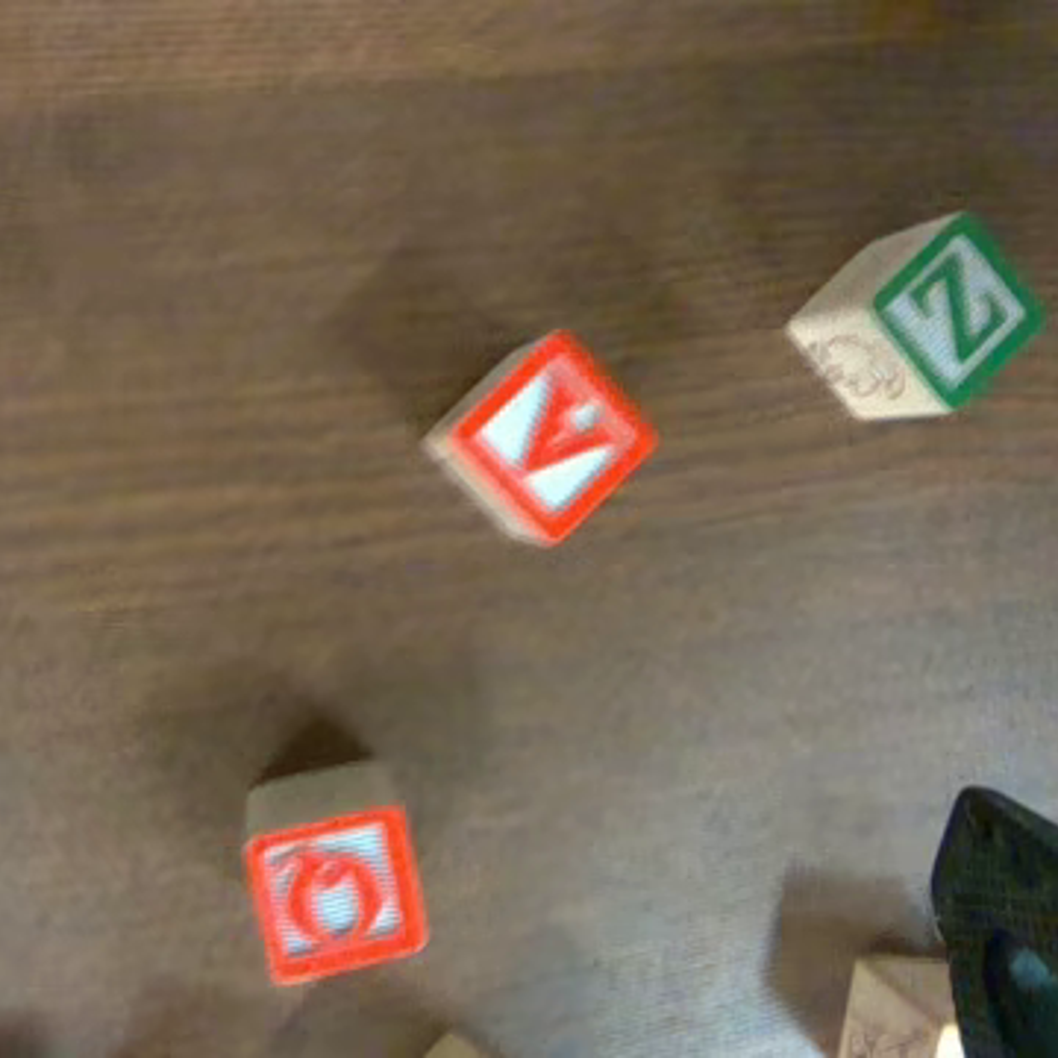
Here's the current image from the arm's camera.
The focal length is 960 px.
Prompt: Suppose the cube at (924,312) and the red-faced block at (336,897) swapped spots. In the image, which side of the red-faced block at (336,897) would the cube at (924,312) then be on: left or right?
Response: left

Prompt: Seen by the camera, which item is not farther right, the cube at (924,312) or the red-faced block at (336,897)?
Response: the red-faced block

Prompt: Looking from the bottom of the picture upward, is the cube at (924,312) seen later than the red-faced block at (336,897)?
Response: yes

